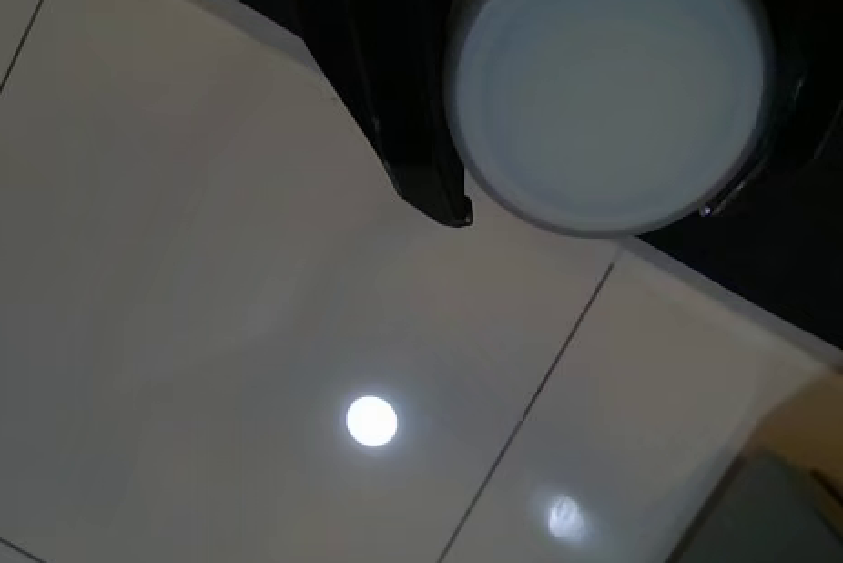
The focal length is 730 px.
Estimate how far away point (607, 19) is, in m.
0.068
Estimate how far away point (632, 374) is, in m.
0.731
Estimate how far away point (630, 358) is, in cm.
72.9
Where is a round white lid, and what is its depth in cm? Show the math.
Pixel: (609, 70)
Endpoints: (450, 84), (765, 84)
Span in pixels = 765 − 450 = 315 px
Real span ≈ 3.1 cm
Depth = focal length × real span ÷ span in pixels = 730 × 3.1 ÷ 315 = 7.2 cm
